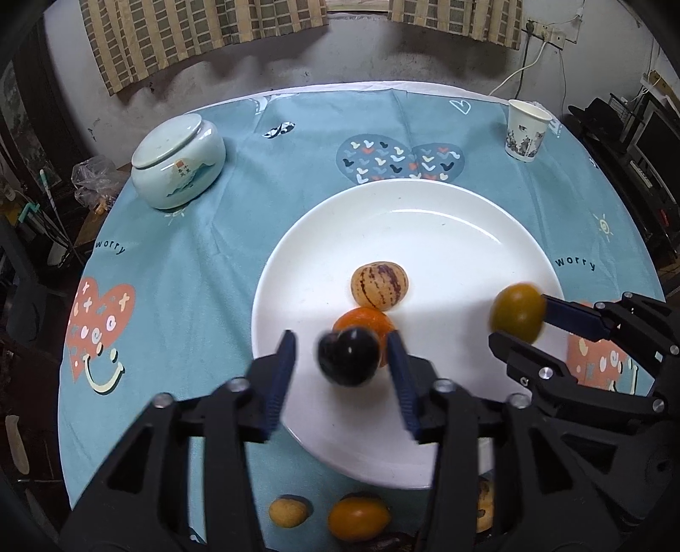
* **the point at column 551, row 375 camera distance:** 0.077 m.
* **the point at column 405, row 180 z distance from camera:** 0.234 m.
* **range offset the point at column 423, row 204 behind the point at column 447, row 399:** 0.168 m.
* **camera-to-point at column 273, row 237 distance:** 0.249 m.
* **the point at column 301, row 272 z-depth:** 0.214 m.
* **distance from camera to the point at column 504, row 142:** 0.318 m.
* **Distance (the point at column 301, row 272, the point at column 504, row 142):** 0.371 m.
